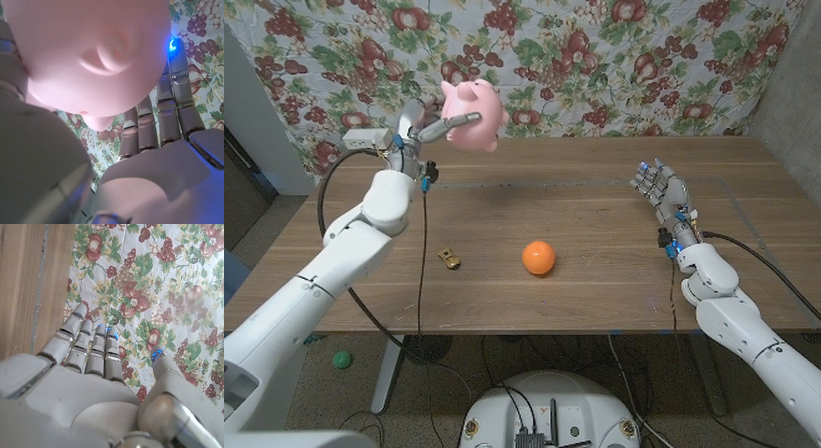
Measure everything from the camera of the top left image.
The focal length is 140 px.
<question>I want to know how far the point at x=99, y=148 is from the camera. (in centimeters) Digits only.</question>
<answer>62.2</answer>
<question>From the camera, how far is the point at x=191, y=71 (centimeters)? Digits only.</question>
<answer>41.2</answer>
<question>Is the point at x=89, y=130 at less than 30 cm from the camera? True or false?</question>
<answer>false</answer>
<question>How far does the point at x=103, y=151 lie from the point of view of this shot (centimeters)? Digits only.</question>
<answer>61.4</answer>
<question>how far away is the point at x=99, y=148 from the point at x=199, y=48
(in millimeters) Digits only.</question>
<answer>514</answer>
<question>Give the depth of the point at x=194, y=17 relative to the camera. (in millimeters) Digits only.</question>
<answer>384</answer>
